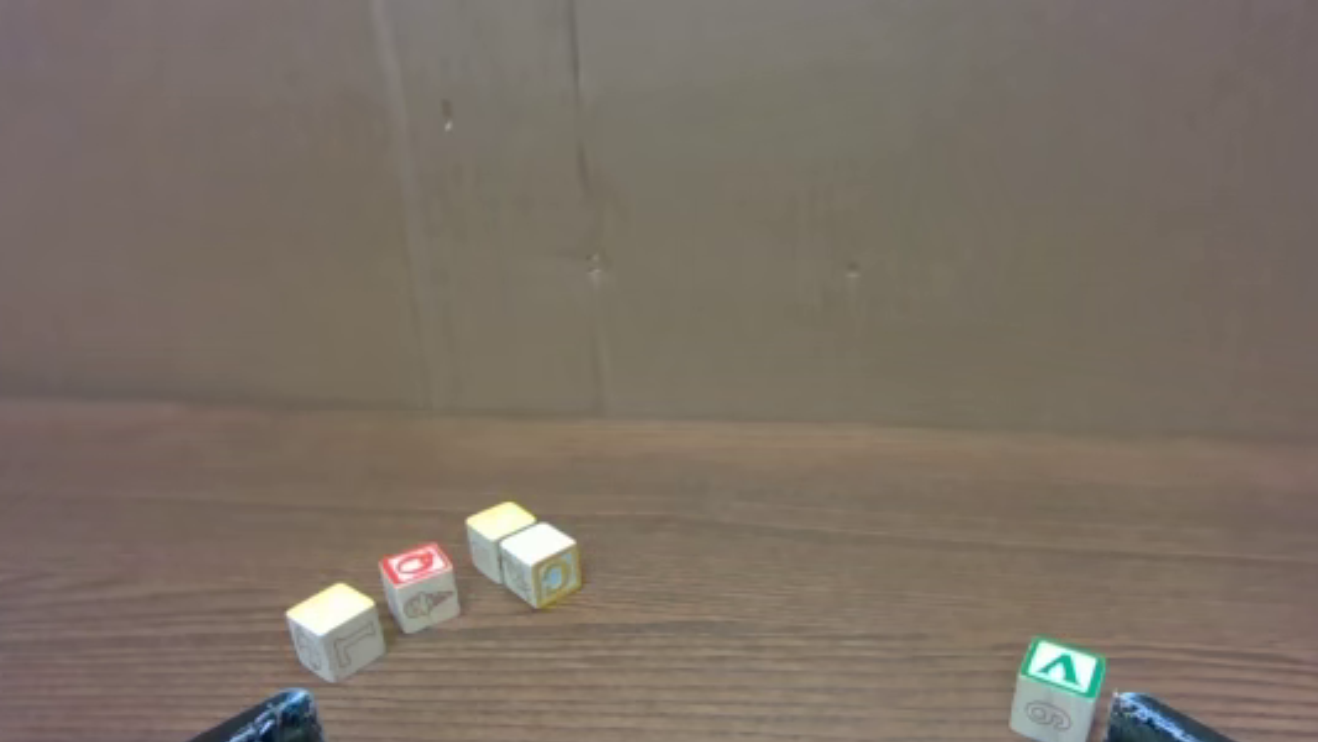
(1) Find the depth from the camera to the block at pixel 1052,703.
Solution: 32.5 cm.
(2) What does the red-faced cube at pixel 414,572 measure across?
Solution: 3.4 cm.
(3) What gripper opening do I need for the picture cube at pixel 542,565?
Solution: 3.9 cm.
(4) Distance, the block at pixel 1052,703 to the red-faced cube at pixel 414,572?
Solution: 30.3 cm.
